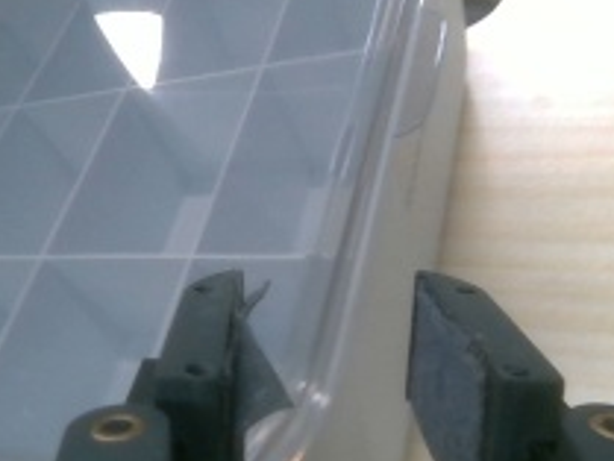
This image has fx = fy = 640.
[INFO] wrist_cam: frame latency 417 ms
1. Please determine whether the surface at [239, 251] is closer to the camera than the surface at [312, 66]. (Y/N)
Y
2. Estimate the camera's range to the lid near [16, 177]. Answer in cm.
22.2cm
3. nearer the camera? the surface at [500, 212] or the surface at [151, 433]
the surface at [151, 433]
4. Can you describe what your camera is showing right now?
A clear plastic case divided into rectangular compartments fills the left and middle of the view, with a bright reflection near the top left. Two dark gripper fingers reach up from the bottom, on either side of the case's edge. To the right is a pale surface with a wood-like grain.
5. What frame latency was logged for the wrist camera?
417 ms
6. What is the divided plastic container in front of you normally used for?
Storing and sorting small items.
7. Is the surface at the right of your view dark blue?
No, it's pale and wood-like.
